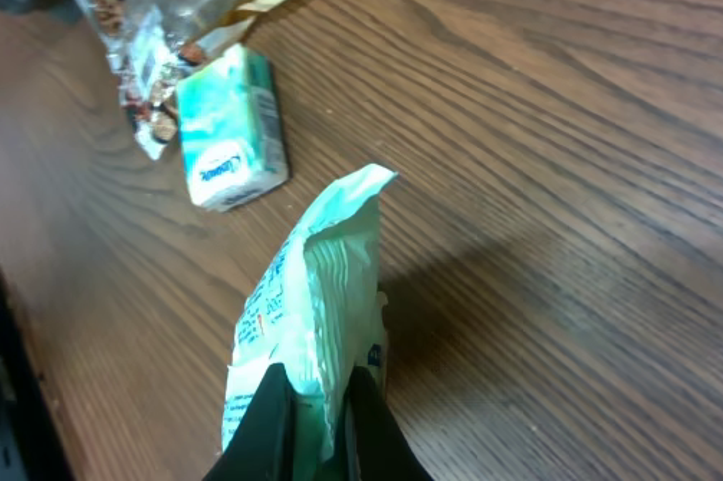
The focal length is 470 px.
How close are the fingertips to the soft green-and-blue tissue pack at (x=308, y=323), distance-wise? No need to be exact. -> 2 centimeters.
